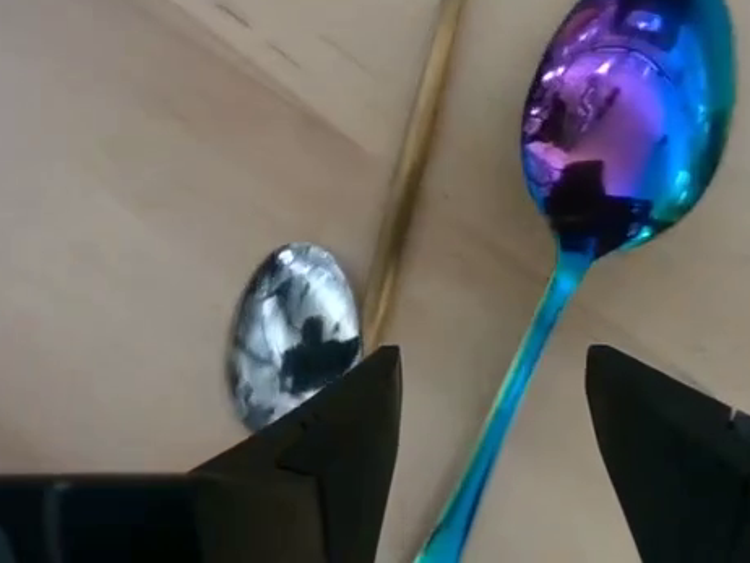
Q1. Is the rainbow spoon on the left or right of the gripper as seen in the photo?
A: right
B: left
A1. A

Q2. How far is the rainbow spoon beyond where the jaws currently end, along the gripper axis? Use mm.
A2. 18 mm

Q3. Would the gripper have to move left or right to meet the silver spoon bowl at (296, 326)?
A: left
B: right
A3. A

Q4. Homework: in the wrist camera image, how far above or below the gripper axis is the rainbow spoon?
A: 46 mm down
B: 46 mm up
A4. B

